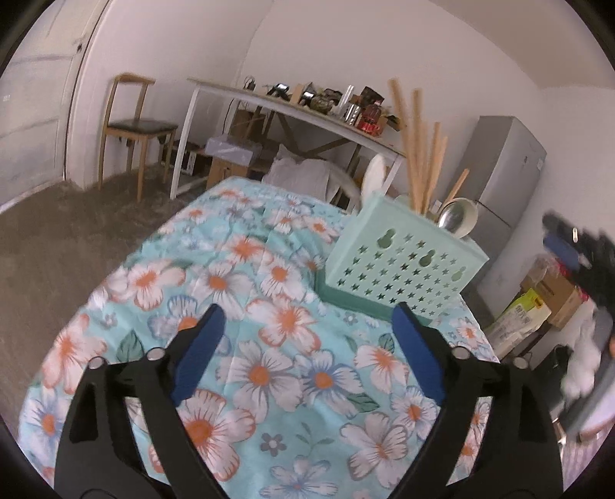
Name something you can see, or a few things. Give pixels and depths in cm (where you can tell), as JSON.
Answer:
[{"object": "white spoon", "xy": [375, 173], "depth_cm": 22.9}, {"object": "grey fridge", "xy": [507, 169]}, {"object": "mint-green perforated utensil holder", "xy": [404, 265], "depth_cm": 25.3}, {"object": "metal ladle", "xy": [457, 219], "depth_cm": 26.2}, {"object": "cluttered white desk", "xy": [292, 111], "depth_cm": 96.5}, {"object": "wooden chair", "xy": [131, 127], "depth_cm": 88.8}]

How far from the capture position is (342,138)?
5.836 feet

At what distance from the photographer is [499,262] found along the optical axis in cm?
176.2

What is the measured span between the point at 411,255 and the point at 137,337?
0.894 feet

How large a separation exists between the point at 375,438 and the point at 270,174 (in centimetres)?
140.1

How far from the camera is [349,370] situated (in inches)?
7.54

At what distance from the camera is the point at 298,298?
246 mm

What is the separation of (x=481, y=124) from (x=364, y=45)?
55.03 inches

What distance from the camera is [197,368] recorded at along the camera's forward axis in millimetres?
70

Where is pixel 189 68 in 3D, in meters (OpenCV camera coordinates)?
(-0.953, -1.407, 1.314)

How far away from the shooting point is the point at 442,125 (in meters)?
1.856

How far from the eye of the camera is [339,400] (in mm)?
160

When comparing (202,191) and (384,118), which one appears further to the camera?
(384,118)

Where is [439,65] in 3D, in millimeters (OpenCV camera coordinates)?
(1317, -1812, 1587)

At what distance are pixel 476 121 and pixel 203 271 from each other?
9.001 feet

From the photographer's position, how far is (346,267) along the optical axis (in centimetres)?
25.4

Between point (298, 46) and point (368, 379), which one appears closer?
point (368, 379)

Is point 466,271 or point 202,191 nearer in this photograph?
point 466,271
